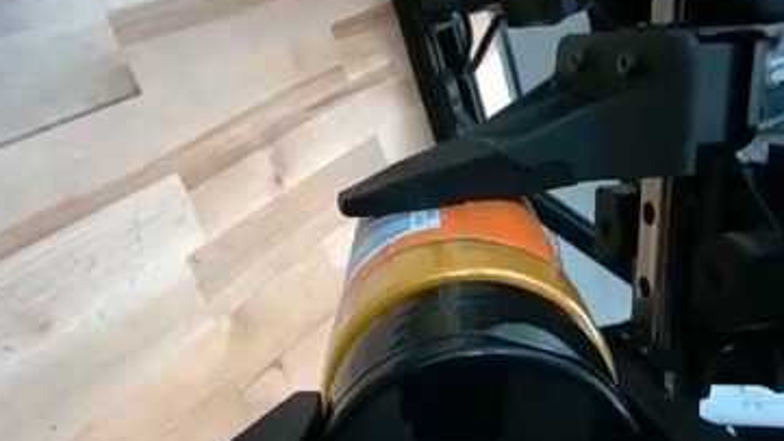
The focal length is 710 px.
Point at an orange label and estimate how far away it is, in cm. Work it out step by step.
Pixel: (494, 220)
Edge pixels: (354, 247), (544, 231)
Size in the image = √((544 − 354)² + (247 − 231)²) = 191 px
Physical size ≈ 3.8 cm
Distance = focal length × physical size ÷ size in the image = 710 × 3.8 ÷ 191 = 14.1 cm
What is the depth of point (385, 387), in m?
0.084
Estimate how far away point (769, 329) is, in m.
0.168
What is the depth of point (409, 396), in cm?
8.4
